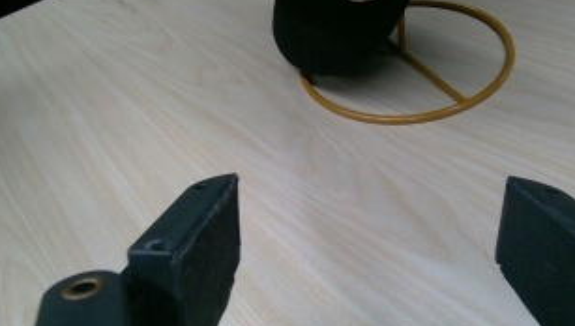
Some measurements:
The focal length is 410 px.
pixel (465, 220) depth (from camera)	7.9 in
pixel (162, 135) depth estimate	12.1 in
range to pixel (118, 96)	14.0 in
pixel (349, 23) observed depth	9.5 in
pixel (248, 177) → pixel (162, 135) length	3.4 in
pixel (525, 266) vs pixel (248, 177) closest	pixel (525, 266)
pixel (420, 120) camera range	10.0 in
